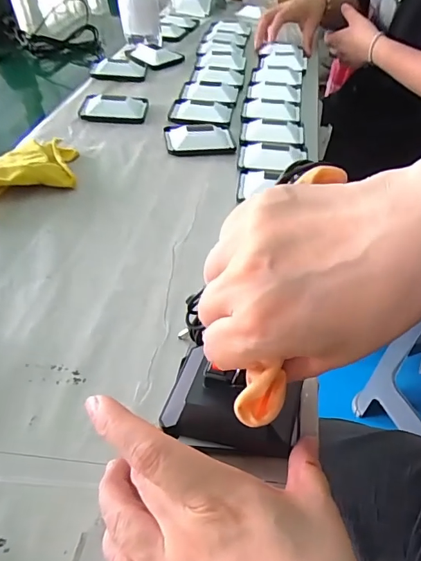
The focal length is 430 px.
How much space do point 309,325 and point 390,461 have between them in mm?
314

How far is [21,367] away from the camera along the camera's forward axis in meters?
0.29

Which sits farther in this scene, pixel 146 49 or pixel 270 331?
pixel 146 49

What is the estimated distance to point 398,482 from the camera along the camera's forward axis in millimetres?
370

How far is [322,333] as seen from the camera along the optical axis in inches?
6.32

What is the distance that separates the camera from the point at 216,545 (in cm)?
15.4

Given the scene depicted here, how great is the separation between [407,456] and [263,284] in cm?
33.3

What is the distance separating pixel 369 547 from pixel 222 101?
58.9 centimetres

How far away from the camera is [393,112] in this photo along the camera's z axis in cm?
85.7

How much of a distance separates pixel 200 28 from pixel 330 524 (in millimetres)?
991

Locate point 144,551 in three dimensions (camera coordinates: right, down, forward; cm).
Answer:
(-2.8, 11.5, 17.0)

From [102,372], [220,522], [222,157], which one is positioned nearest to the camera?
[220,522]

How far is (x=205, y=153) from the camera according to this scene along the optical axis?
1.739 feet

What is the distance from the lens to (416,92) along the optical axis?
2.626 ft

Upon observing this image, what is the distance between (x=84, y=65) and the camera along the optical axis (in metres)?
0.85

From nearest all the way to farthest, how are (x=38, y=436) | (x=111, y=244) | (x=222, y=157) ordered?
(x=38, y=436), (x=111, y=244), (x=222, y=157)

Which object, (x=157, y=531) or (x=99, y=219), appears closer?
(x=157, y=531)

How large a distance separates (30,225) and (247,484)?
0.33 meters

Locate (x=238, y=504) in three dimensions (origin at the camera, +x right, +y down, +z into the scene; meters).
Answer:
(0.011, 0.091, 0.161)

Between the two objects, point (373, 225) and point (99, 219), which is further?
point (99, 219)

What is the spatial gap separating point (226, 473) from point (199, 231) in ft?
0.88

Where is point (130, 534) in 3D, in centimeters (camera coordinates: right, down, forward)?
(-3.5, 11.0, 17.5)

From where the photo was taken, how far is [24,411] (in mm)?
265
